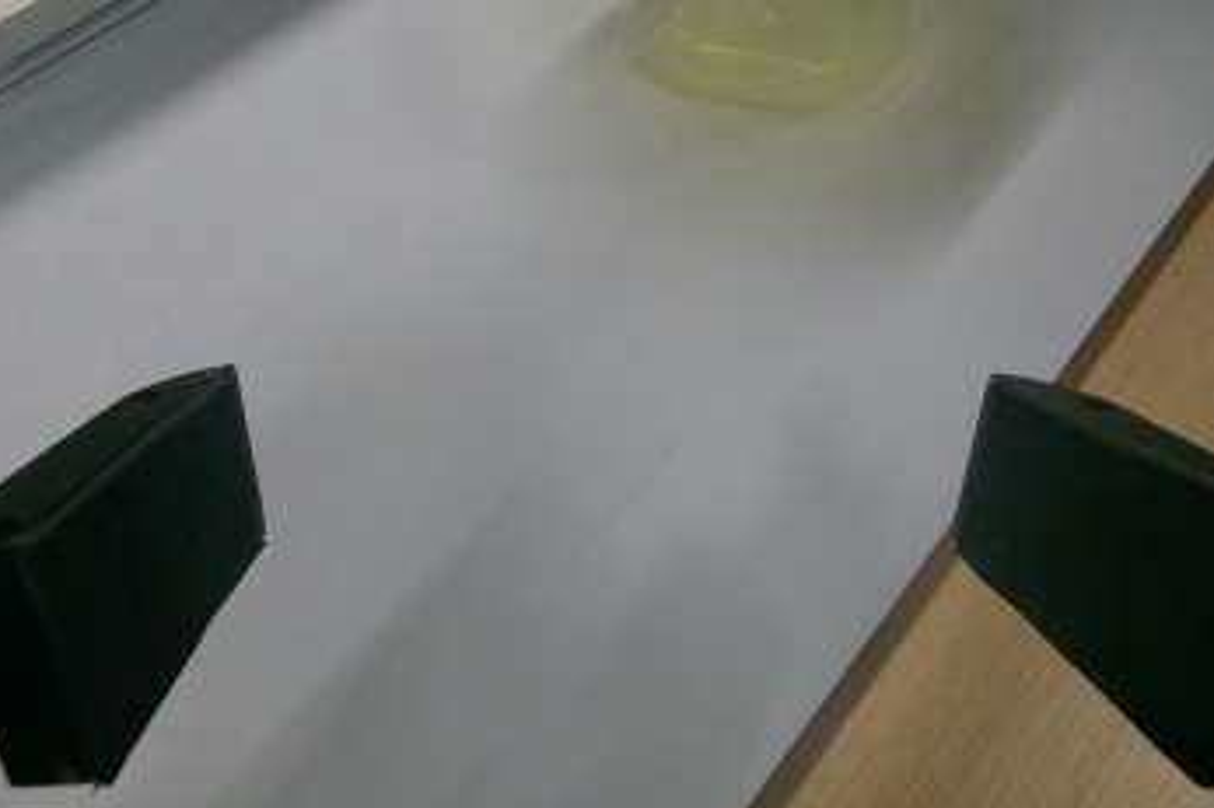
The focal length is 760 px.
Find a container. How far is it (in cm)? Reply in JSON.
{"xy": [792, 54], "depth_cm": 19.3}
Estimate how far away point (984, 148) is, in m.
0.173
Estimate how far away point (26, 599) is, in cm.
5.9
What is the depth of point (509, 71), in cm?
19.7
